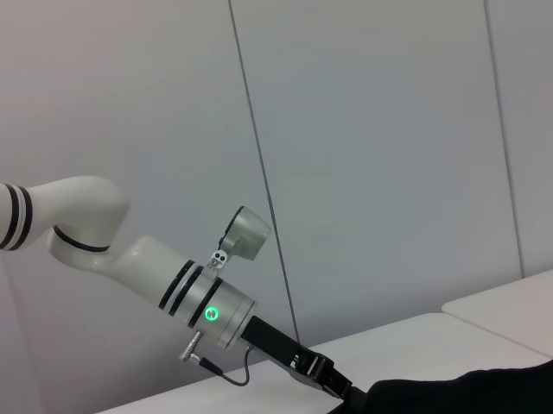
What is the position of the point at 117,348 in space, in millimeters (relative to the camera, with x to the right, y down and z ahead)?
(-249, 213, 801)

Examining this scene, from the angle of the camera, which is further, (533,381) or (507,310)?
(507,310)

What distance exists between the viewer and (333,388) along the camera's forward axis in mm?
538

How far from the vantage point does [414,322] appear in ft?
2.607

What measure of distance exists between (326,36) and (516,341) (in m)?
0.503

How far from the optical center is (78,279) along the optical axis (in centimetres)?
77.7

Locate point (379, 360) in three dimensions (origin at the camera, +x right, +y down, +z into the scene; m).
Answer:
(0.128, 0.197, 0.686)

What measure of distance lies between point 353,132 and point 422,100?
123 millimetres

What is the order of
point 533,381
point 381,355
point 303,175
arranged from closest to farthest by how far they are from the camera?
point 533,381 → point 381,355 → point 303,175

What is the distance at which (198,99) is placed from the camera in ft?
2.530

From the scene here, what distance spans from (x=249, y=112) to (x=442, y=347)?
428 mm

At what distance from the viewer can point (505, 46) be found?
0.857 metres

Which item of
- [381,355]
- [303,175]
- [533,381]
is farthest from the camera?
[303,175]

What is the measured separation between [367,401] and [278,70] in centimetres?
48.7

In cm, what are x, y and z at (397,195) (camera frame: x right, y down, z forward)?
(18.9, -2.2, 85.3)

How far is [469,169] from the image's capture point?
0.872 meters

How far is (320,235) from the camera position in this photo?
0.836m

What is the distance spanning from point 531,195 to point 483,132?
143 millimetres

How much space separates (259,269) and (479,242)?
1.240 ft

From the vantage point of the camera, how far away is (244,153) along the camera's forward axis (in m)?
0.795

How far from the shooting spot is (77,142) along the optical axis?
745 millimetres

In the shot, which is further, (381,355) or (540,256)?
(540,256)
